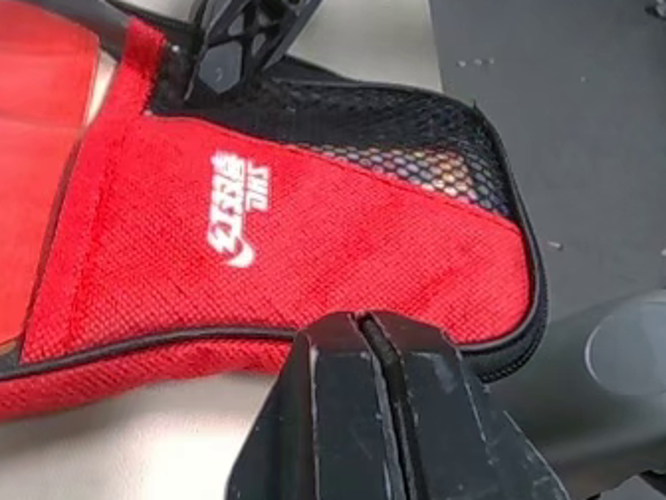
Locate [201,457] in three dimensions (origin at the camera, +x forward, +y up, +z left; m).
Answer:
(0.176, -0.047, 0.030)

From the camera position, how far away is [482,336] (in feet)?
0.689

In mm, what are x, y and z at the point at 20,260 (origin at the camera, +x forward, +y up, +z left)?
(184, -3, 75)

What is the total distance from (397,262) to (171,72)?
0.092 metres

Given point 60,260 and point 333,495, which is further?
point 60,260

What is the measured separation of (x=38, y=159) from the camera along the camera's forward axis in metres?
0.207

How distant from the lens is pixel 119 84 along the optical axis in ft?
0.762

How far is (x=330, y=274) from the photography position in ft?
0.671

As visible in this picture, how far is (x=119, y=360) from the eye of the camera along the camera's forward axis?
0.562 feet

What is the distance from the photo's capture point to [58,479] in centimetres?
16.5

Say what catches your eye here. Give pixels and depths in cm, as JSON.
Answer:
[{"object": "case", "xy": [256, 219], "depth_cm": 20.7}]

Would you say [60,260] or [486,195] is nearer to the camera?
[60,260]

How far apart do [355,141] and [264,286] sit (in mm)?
73

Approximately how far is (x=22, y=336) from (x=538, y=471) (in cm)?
13.4

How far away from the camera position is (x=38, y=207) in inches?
7.70

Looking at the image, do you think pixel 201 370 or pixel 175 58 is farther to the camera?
pixel 175 58

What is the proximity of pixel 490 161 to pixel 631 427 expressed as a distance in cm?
17.0

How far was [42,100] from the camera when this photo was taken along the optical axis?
0.222 meters
